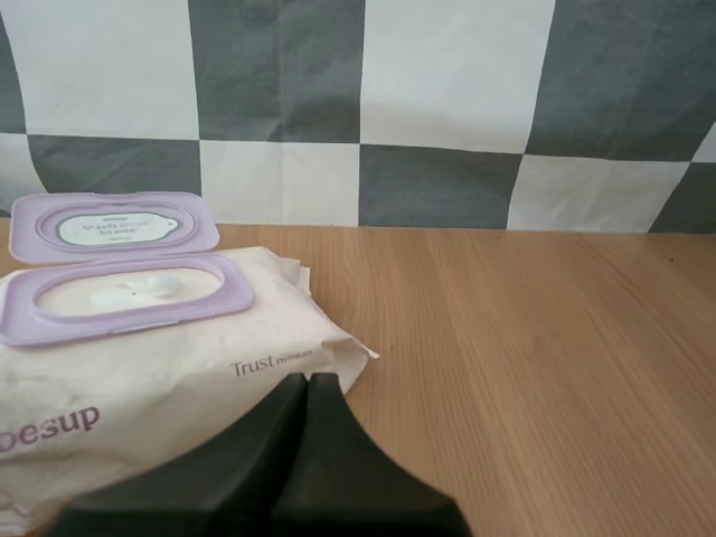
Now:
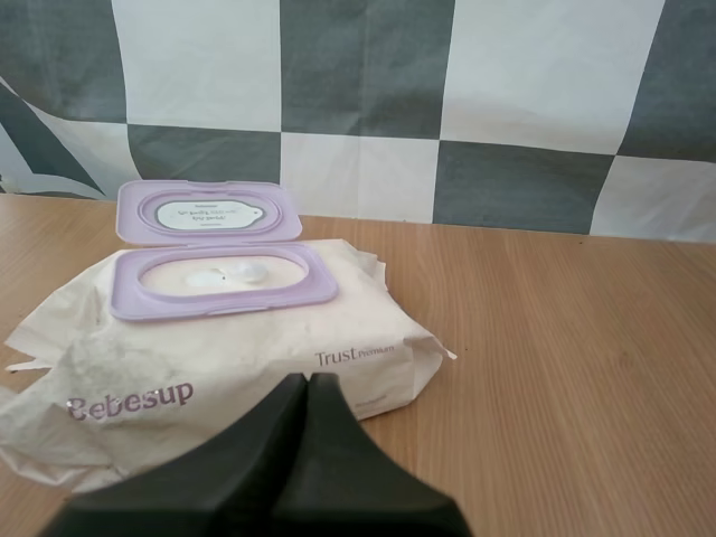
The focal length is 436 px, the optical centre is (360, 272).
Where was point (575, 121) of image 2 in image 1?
[485, 123]
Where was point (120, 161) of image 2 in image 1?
[21, 175]
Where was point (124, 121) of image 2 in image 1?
[23, 131]
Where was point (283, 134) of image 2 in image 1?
[202, 142]
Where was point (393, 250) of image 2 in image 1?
[319, 254]
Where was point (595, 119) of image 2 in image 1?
[503, 120]
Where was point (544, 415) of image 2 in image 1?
[465, 405]
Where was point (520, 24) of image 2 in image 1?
[428, 31]
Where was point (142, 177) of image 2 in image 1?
[47, 191]
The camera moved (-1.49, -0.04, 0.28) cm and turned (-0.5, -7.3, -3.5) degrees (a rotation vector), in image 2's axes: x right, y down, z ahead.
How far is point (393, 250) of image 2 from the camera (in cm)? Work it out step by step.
In image 1: (319, 254)
Lens distortion: small
With the camera's turn undone = (319, 254) rotated by (0.5, 7.3, 3.5) degrees = (376, 249)
Shift in x = 376 - 393 = -17 px
Pixels from centre = 376 - 360 = 16 px
Depth = (focal length · move right - pixels from centre · move ahead) / shift = (436 · (-1.49) - 16 · 0.28) / (-17) = (-649.64 - 4.48) / (-17) = -654.12 / (-17) = 38.5 cm
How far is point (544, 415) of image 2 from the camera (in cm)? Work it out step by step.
In image 1: (465, 405)
Lens distortion: small
With the camera's turn undone = (465, 405) rotated by (0.5, 7.3, 3.5) degrees = (517, 414)
Shift in x = 517 - 544 = -27 px
Pixels from centre = 517 - 360 = 157 px
Depth = (focal length · move right - pixels from centre · move ahead) / shift = (436 · (-1.49) - 157 · 0.28) / (-27) = (-649.64 - 43.96) / (-27) = -693.6 / (-27) = 25.7 cm
